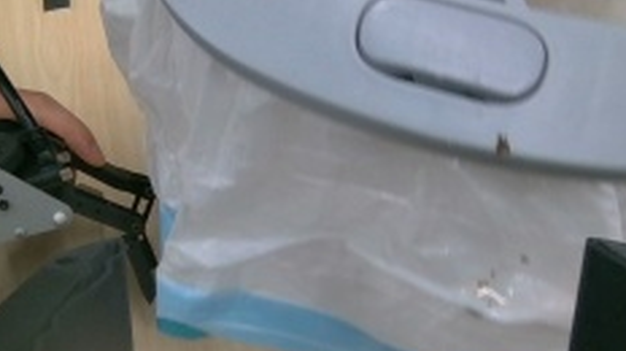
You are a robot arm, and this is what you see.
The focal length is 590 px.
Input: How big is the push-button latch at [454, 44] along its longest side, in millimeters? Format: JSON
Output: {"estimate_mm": 39}
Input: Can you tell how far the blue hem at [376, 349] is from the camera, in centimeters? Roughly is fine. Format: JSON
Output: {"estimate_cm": 18}
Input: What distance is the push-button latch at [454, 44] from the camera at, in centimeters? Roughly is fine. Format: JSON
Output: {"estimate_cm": 13}
